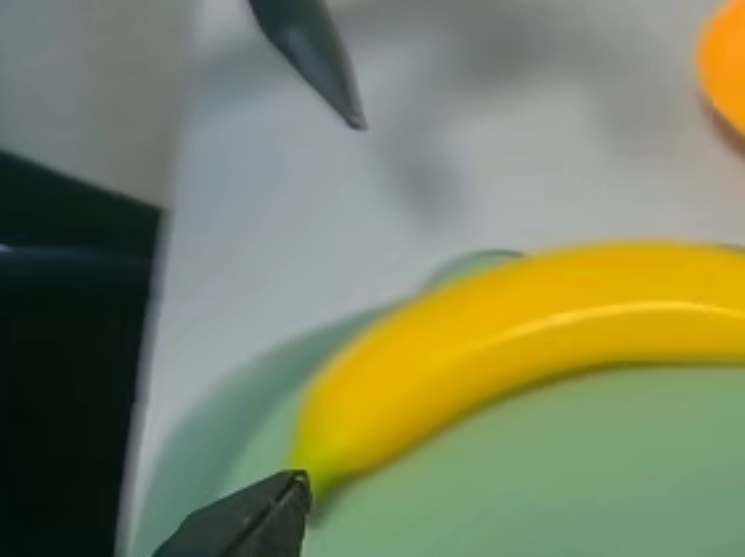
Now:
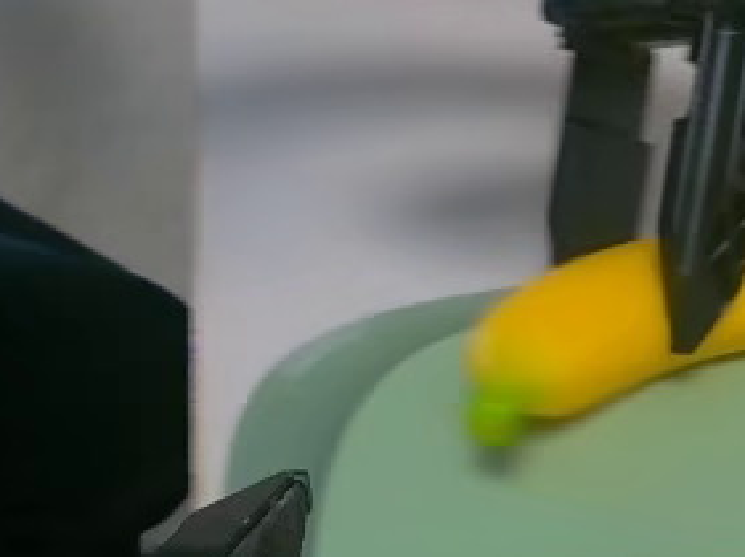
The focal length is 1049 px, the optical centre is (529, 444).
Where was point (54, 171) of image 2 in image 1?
[161, 126]
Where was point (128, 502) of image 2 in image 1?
hidden
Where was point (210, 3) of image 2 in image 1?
out of view
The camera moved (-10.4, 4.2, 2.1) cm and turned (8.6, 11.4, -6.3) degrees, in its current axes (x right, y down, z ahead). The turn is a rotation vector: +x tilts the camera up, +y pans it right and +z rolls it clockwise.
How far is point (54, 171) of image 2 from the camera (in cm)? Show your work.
Same point in image 1: (161, 126)
Lens distortion: small
Without the rotation = (161, 126) rotated by (-8.6, -11.4, 6.3) degrees = (-42, 219)
Parallax in x = -42 − 54 = -96 px
Pixels from centre = -42 − 529 = -571 px
Depth = (focal length × move right − pixels from centre × move ahead) / parallax = (1049 × (-10.4) − (-571) × 2.1) / (-96) = (-10909.6 − (-1199.1)) / (-96) = -9710.5 / (-96) = 101.2 cm
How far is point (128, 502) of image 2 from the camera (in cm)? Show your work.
Same point in image 1: hidden, so can't triangulate
Depth ≈ 57.1 cm
